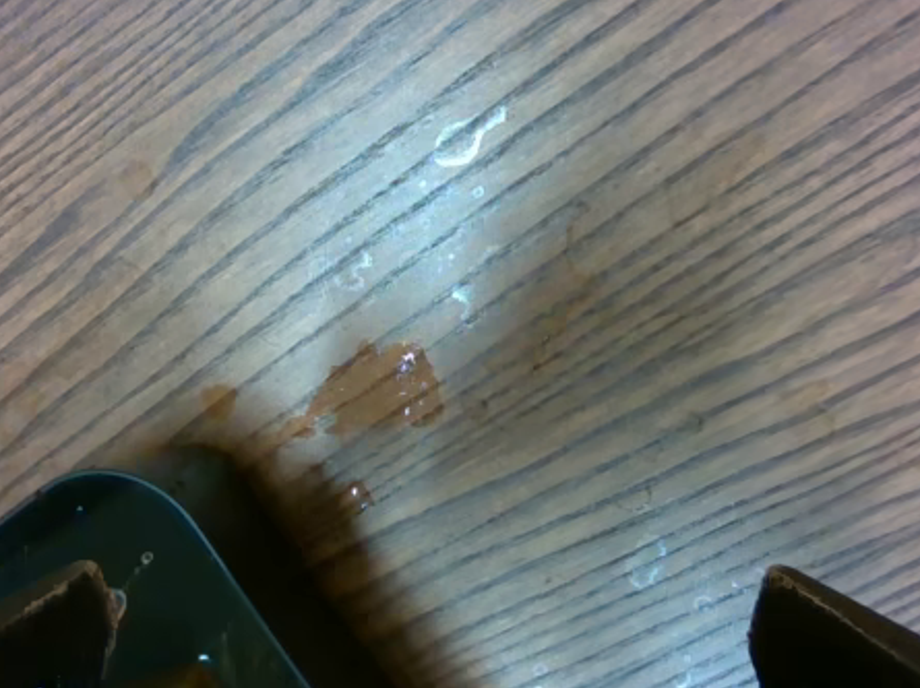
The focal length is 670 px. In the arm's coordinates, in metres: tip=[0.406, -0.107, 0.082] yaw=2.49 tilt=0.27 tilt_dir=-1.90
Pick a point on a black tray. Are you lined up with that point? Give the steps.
Black tray: pixel (189, 608)
Spot straight below the gripper: (457, 426)
Error right in the picture ≈ -0.078 m
Error up in the picture ≈ -0.057 m
Picture right, in the arm's axes = (cos(yaw), sin(yaw)) = (cos(2.49), sin(2.49)) = (-0.795, 0.606)
Picture up, in the arm's axes = (-sin(yaw), cos(yaw)) = (-0.606, -0.795)
Move = error right × picture right + error up × picture up = -0.078 × (-0.795, 0.606) + (-0.057) × (-0.606, -0.795) = (0.097, -0.002) m
Goal = tip + move = (0.406, -0.107) + (0.097, -0.002) = (0.503, -0.109) m
Distance to move = √(0.097² + (-0.002)²) = 0.097 m
Lined up (within 0.02 m)? 0.097 ≥ 0.02, so no
